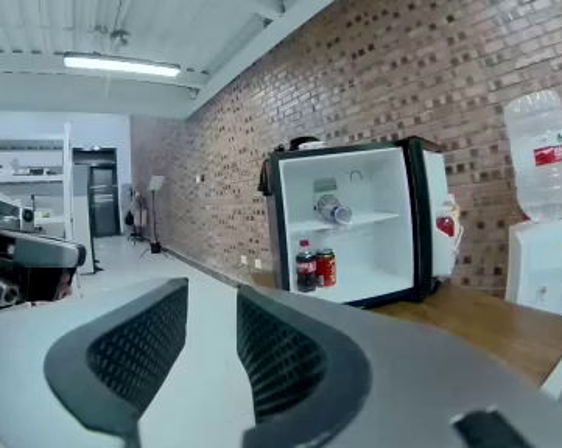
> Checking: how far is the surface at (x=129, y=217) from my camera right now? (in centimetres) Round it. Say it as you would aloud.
four hundred ninety-four centimetres
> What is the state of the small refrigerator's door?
The refrigerator's door is open.
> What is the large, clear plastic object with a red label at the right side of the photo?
It is a large water bottle of the kind used on a water dispenser.
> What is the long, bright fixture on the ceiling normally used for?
It is normally used for lighting the room.
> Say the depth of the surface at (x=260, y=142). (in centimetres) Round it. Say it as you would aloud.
two hundred twenty-four centimetres
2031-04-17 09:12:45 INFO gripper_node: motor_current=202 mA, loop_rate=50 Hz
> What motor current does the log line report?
202 mA
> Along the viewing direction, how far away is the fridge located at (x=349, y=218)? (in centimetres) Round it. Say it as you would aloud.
seventy-four centimetres
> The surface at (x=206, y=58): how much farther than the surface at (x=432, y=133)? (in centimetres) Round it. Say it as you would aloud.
one hundred nineteen centimetres
